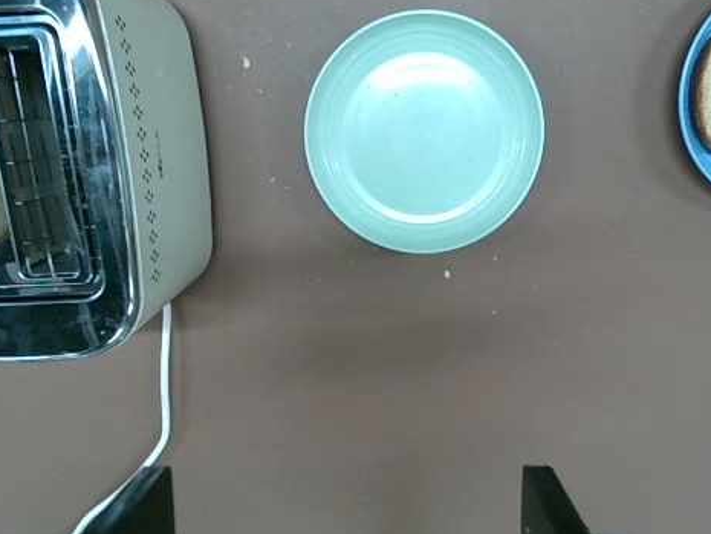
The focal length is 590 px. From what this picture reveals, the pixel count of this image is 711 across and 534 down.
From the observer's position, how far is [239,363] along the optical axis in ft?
1.890

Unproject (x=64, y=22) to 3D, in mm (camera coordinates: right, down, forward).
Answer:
(-159, -135, 329)

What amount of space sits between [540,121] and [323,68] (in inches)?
7.21

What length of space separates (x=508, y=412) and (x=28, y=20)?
49.6 cm

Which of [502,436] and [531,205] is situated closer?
[531,205]

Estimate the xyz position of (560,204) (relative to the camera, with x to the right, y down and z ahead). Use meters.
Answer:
(0.183, -0.056, 0.519)

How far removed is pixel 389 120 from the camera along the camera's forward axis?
1.645 ft

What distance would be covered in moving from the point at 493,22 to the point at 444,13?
0.163ft

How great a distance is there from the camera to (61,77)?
337mm

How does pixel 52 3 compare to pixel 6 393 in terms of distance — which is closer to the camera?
pixel 52 3

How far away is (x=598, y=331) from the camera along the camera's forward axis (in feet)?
1.800

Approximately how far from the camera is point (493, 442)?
1.918 ft

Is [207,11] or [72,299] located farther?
[207,11]

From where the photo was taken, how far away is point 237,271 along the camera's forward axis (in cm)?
55.2

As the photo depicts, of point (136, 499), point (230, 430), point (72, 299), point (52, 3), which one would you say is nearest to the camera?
point (136, 499)

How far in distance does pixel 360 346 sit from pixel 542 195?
21.8 cm

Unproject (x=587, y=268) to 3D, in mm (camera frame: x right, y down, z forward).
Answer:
(214, 1, 533)

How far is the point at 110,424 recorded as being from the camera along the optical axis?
60.1 centimetres

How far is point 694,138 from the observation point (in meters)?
0.487

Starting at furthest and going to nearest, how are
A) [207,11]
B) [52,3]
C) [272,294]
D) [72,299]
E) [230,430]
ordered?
[230,430] → [272,294] → [207,11] → [72,299] → [52,3]

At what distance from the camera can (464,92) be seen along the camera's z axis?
0.490m

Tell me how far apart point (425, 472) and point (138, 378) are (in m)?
0.298

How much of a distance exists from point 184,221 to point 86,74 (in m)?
0.141
